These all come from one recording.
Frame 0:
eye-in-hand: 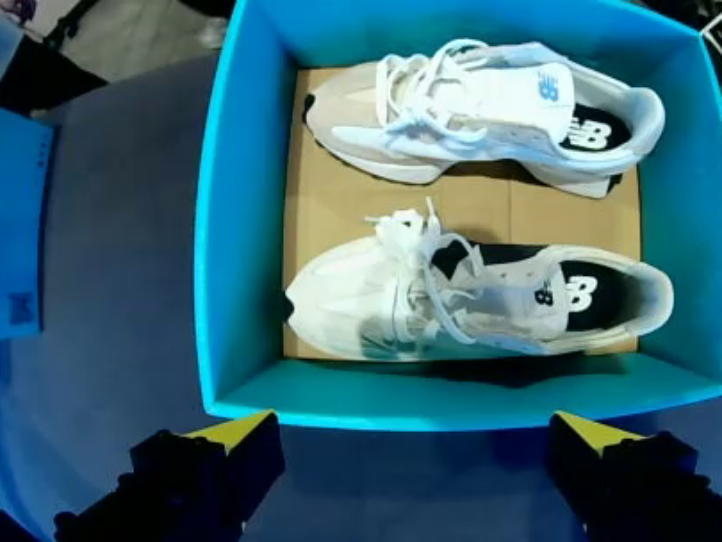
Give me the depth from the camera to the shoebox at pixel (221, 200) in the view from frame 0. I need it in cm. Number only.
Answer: 22.9
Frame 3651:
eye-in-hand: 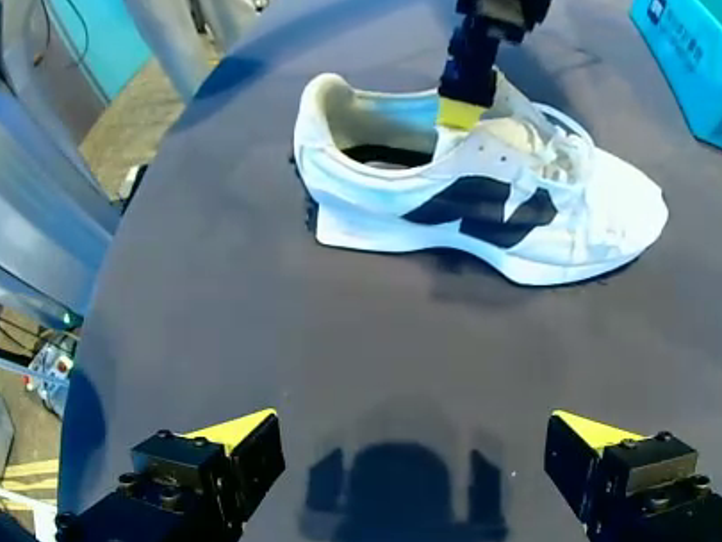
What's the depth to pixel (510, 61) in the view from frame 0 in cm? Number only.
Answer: 22.3
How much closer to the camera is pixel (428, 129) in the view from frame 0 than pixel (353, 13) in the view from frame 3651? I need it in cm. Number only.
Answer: 21.7
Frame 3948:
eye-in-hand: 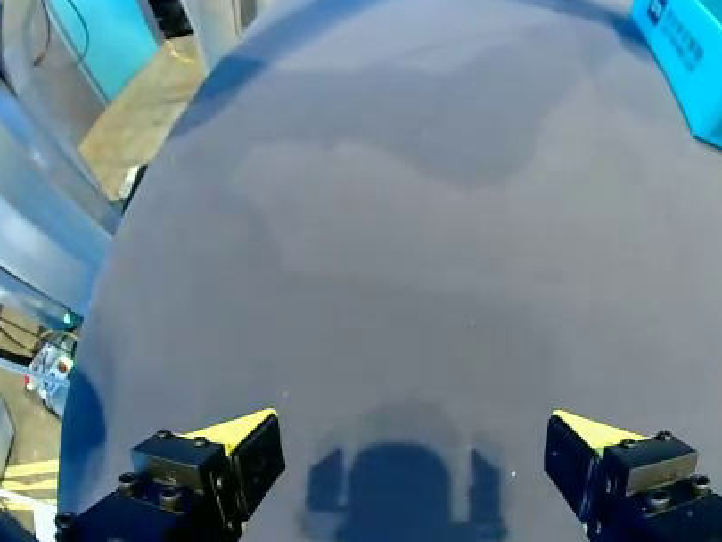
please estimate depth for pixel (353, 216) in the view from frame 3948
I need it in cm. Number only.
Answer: 30.7
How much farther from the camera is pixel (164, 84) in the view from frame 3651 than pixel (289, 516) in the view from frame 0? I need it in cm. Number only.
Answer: 143.3
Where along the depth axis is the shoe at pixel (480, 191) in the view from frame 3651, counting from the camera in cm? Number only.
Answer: 21.3
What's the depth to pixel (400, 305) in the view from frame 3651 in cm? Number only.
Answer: 26.9
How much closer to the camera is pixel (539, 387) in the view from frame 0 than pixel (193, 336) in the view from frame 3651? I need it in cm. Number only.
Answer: 4.7
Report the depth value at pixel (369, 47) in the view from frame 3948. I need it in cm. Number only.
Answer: 41.3
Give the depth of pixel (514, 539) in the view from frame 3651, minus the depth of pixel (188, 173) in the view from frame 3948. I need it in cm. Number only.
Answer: -16.8
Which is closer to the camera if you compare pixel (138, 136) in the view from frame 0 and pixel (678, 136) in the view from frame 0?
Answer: pixel (678, 136) in the view from frame 0
